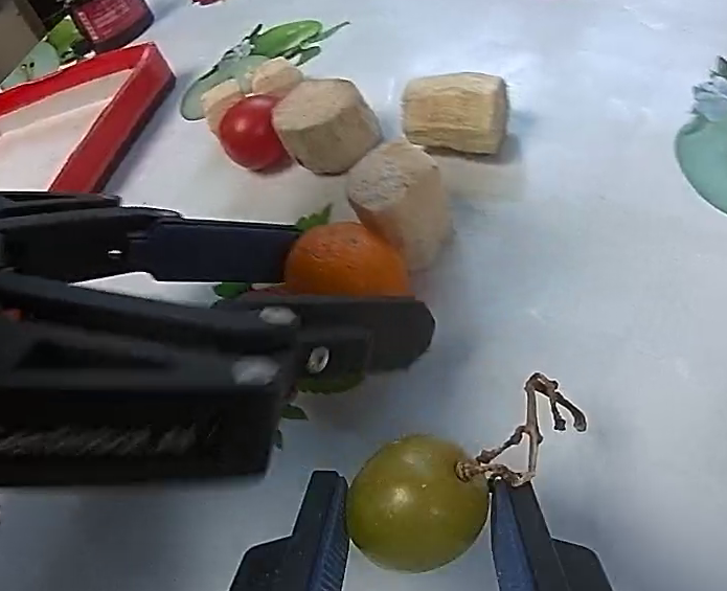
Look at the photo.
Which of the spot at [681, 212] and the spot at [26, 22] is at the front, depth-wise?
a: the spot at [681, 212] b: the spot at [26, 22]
a: the spot at [681, 212]
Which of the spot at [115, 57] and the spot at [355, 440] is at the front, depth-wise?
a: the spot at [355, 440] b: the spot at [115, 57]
a: the spot at [355, 440]
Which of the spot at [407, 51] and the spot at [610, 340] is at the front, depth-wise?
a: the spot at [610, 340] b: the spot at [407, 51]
a: the spot at [610, 340]
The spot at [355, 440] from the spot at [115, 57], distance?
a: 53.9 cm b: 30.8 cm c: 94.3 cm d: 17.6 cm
b: 30.8 cm
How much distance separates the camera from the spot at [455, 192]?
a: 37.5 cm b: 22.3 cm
b: 22.3 cm
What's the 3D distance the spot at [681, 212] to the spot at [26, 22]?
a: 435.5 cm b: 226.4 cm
b: 226.4 cm
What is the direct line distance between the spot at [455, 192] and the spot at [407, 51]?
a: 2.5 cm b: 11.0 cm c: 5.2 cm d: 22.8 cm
b: 11.0 cm
